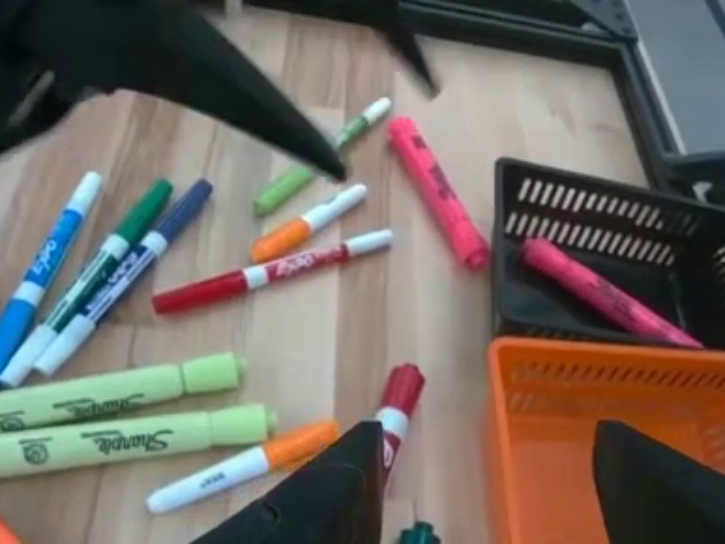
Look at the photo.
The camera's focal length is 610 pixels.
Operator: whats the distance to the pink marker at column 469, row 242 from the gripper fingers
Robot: About 0.258 m straight-line.
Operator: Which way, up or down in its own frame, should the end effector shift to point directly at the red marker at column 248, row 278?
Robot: The gripper should go down.
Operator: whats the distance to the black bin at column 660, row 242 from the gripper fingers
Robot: About 0.316 m straight-line.
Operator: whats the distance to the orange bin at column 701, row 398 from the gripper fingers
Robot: About 0.248 m straight-line.
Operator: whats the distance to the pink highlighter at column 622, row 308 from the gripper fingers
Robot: About 0.270 m straight-line.
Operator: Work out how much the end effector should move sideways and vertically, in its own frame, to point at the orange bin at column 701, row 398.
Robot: Shift 0.132 m right and 0.087 m down.
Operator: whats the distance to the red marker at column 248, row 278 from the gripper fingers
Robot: About 0.236 m straight-line.
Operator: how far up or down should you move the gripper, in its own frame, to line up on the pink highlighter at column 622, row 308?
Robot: Go 0.055 m down.
